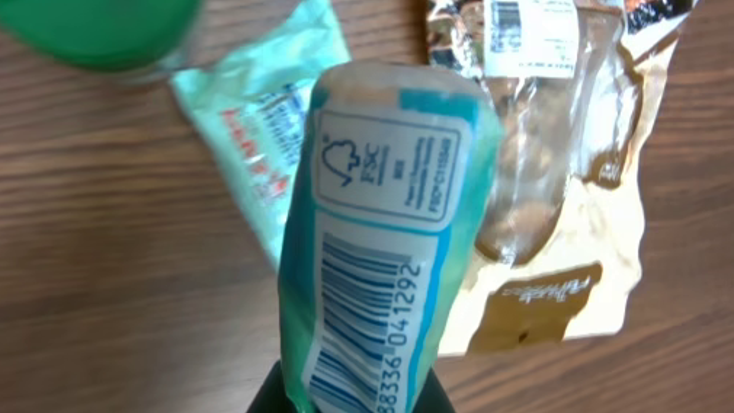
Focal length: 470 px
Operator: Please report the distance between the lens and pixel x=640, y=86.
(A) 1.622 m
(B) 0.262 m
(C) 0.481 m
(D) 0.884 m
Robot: B
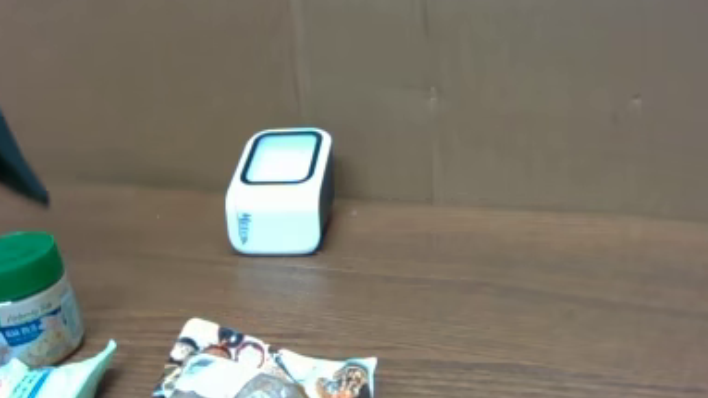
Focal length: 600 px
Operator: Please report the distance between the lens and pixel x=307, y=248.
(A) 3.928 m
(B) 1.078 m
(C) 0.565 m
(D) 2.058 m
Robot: C
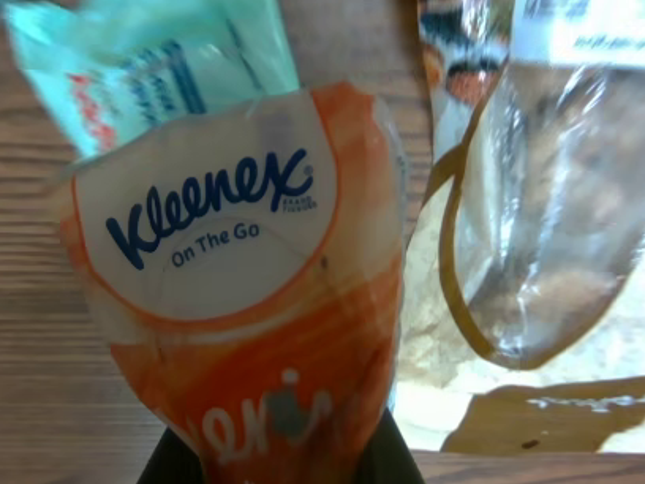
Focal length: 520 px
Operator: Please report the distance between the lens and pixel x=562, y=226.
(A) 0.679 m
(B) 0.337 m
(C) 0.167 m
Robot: C
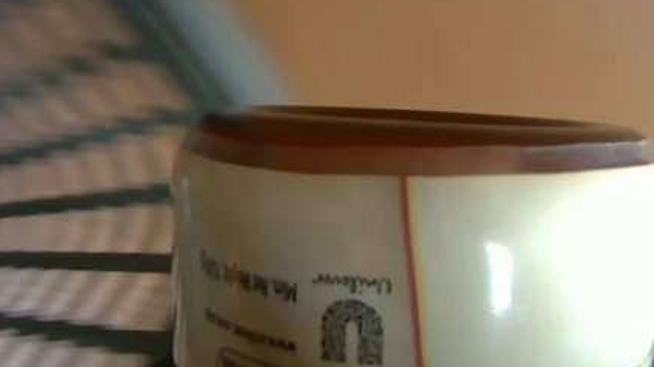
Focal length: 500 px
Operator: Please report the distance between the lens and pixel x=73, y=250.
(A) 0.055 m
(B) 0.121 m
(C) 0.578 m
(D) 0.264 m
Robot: D
